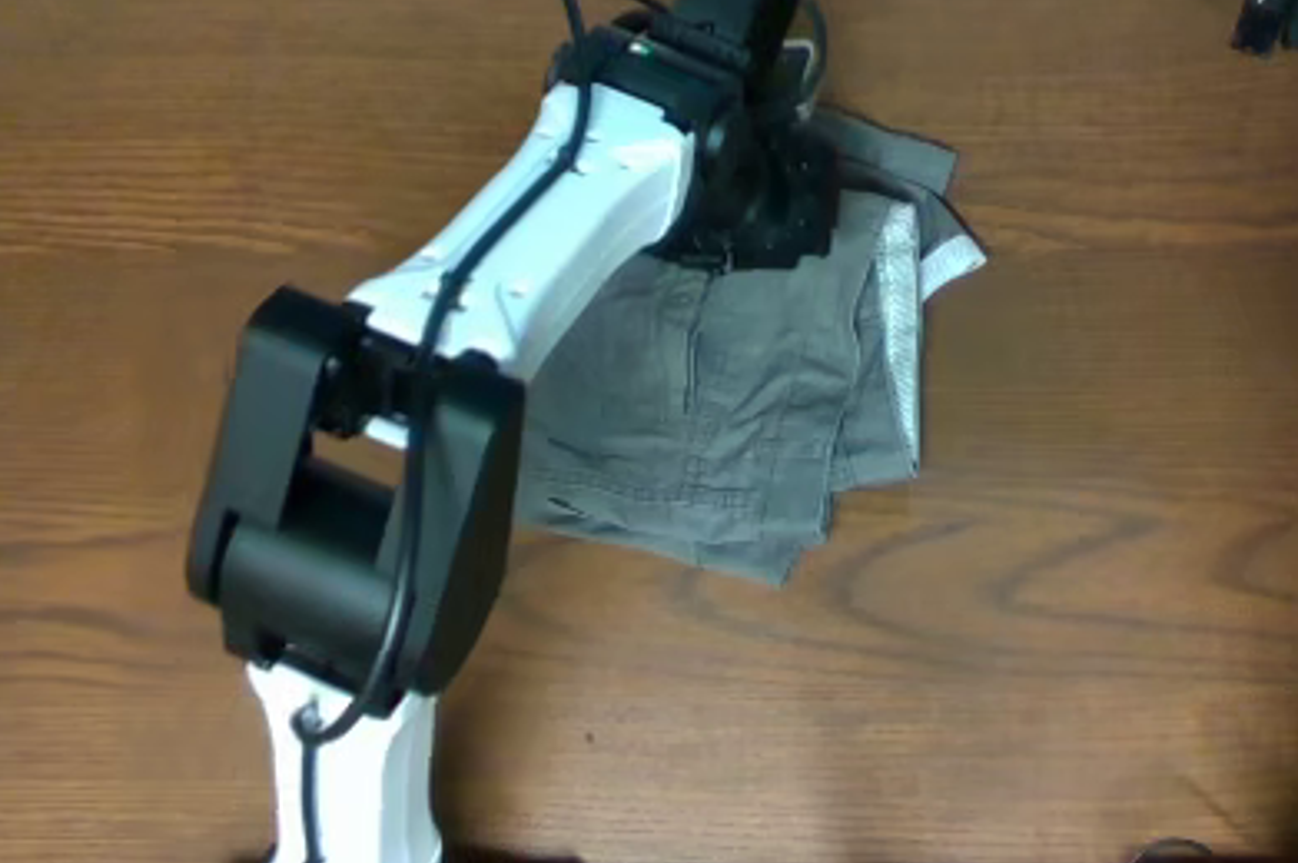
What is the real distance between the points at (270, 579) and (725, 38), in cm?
33.4
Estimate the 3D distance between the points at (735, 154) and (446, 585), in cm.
27.1
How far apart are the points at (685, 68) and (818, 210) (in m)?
0.169
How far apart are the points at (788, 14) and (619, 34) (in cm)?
11.1
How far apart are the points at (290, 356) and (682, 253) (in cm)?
36.2
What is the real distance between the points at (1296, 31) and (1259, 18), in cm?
3.2
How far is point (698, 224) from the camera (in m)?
0.778
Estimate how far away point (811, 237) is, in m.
0.802
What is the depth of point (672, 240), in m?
0.833
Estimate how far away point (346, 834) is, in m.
0.603
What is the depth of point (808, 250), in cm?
80.1
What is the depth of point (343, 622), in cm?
50.3
